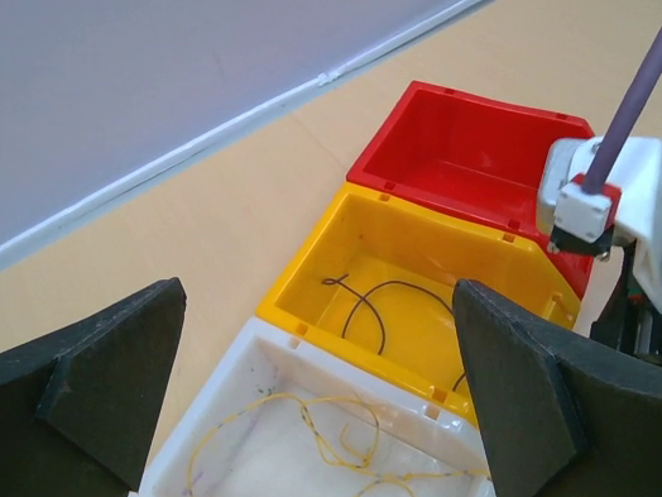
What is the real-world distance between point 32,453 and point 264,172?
1.381 ft

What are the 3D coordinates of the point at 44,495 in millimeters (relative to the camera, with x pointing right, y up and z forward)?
(-47, -41, 83)

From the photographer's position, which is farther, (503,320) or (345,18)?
(345,18)

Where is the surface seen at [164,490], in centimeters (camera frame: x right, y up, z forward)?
(-9.0, -13.1, 27.1)

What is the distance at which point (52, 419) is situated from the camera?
0.277ft

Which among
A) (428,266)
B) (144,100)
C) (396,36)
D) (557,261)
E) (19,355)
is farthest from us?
(396,36)

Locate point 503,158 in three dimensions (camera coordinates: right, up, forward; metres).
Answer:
(0.148, 0.077, 0.420)

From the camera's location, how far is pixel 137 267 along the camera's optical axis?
44.3 cm

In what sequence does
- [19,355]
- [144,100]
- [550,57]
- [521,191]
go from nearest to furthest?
1. [19,355]
2. [521,191]
3. [144,100]
4. [550,57]

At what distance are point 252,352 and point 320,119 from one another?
29.1 cm

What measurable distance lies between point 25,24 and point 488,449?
1.419ft

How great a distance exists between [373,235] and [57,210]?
12.92 inches

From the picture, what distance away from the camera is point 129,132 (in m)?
0.483

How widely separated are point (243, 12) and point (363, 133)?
162 millimetres

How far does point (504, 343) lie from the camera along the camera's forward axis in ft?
0.356

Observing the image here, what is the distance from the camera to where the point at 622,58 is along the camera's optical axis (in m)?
0.499

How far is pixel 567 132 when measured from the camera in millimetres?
367

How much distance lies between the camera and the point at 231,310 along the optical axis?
40.3 centimetres

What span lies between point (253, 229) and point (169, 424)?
175 millimetres

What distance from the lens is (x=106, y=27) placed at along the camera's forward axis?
16.01 inches

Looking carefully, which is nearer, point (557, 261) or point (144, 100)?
point (557, 261)

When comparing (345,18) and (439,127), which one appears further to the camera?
(345,18)

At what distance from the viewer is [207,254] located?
43.9cm
